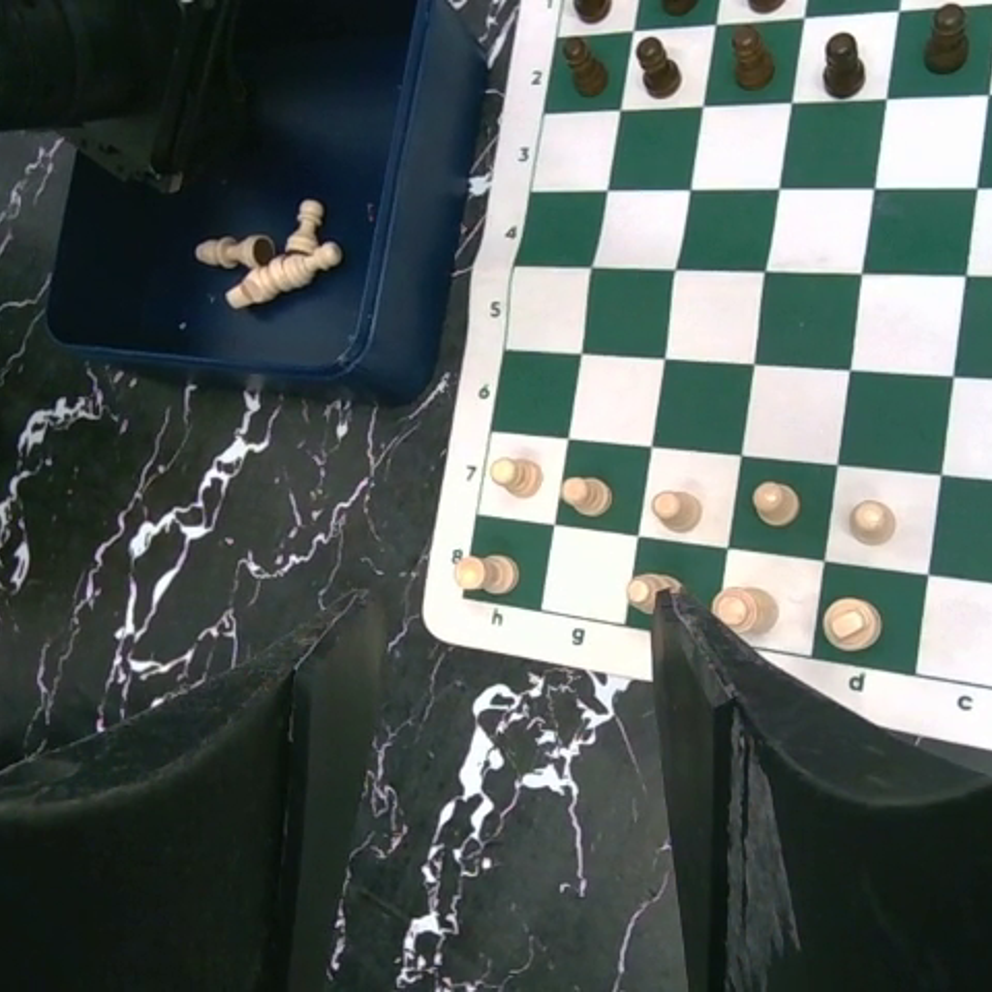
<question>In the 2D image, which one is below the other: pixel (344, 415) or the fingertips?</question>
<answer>the fingertips</answer>
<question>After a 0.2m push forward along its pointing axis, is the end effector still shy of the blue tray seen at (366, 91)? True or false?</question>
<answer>true</answer>
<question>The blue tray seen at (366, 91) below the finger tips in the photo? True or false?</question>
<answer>false</answer>
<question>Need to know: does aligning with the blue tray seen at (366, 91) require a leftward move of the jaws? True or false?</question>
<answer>true</answer>
